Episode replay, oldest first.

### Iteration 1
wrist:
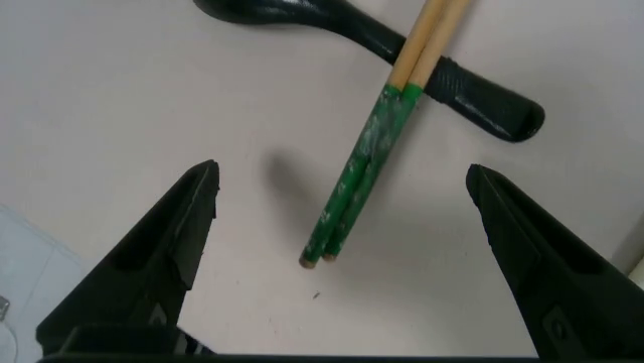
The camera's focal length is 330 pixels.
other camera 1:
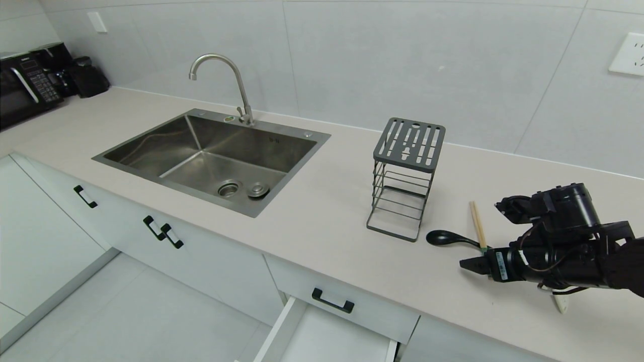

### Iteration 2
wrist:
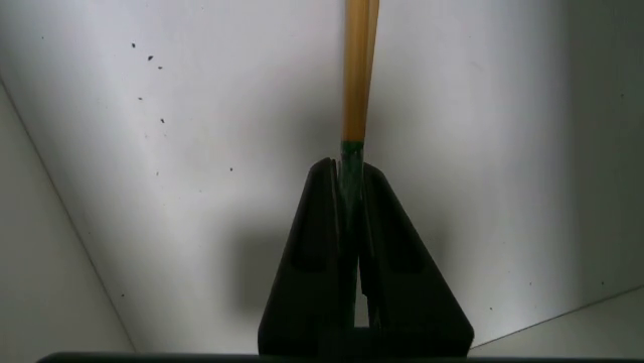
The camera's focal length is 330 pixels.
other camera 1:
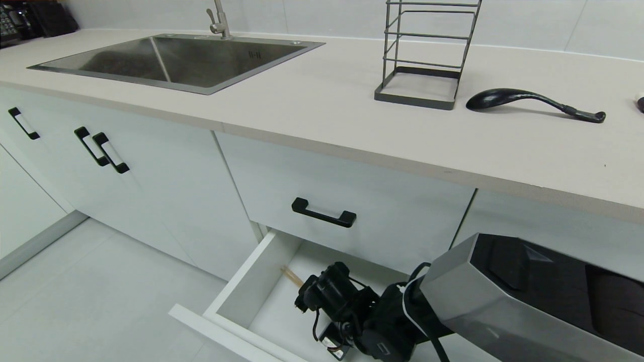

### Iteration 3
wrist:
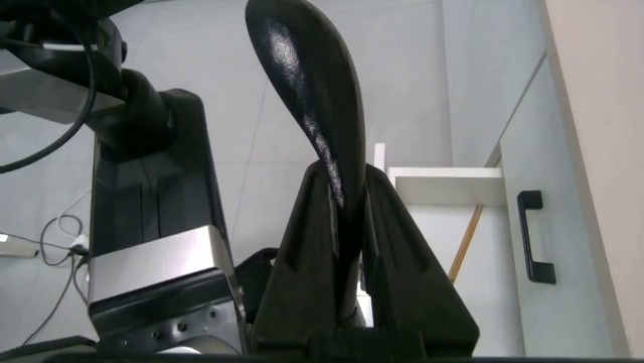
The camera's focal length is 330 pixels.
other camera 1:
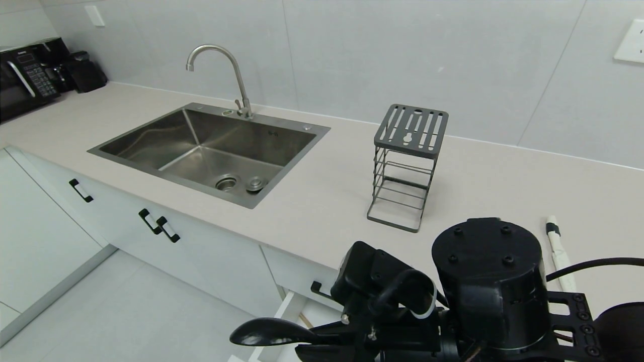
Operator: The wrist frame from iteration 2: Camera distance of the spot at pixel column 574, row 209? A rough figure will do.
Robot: 160 mm
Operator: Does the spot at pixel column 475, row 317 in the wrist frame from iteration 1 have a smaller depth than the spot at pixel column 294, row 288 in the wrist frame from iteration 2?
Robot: no
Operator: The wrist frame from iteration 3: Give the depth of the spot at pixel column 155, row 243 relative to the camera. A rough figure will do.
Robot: 336 mm
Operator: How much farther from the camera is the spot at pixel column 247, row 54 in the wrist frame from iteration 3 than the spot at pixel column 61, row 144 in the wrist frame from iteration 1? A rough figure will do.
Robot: 1402 mm
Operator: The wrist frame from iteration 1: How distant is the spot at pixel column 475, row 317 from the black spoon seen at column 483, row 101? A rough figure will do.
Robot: 119 mm
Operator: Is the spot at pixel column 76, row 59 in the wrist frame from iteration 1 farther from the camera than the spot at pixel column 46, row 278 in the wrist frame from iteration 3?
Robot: no
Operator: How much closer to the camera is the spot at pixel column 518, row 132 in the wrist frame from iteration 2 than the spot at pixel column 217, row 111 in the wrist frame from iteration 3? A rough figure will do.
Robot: 1364 mm
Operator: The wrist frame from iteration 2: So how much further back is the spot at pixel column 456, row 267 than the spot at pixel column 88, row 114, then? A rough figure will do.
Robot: 39 mm
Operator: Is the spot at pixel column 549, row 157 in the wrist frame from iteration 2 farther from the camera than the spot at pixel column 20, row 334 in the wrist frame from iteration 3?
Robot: no
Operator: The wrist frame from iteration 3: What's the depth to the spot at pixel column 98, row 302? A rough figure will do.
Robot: 322 mm
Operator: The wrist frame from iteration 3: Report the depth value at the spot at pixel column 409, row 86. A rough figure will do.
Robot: 1186 mm
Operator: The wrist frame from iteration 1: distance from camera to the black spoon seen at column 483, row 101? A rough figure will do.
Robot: 138 mm
